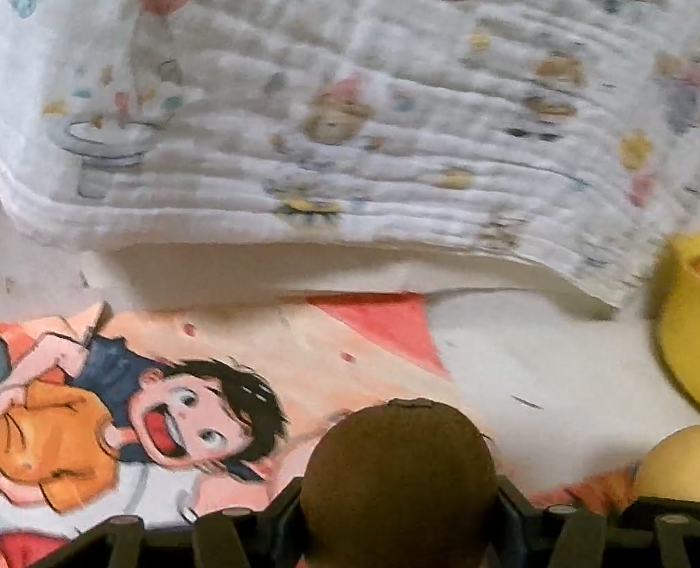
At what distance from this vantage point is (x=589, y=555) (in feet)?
0.24

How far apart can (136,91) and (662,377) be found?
1.349ft

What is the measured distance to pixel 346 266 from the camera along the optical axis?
294mm

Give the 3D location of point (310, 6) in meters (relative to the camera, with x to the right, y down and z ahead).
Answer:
(-0.018, -0.116, 0.191)

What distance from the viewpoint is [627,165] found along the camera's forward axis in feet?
0.95

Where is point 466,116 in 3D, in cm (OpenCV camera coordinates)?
(5.8, -8.8, 25.2)

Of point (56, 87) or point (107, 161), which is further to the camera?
point (107, 161)

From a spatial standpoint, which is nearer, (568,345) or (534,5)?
(534,5)

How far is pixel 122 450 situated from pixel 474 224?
22.1 centimetres

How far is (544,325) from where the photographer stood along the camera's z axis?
383mm

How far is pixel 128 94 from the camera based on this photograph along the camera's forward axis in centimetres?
15.7

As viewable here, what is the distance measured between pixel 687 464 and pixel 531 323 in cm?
23.8

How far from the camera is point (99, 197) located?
0.17m

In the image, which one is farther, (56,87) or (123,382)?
(123,382)

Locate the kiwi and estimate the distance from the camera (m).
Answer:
[398,507], 0.109 m

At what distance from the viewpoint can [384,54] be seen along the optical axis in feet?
0.72

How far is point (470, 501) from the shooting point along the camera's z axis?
0.11 m

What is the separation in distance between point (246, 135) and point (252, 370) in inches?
5.19
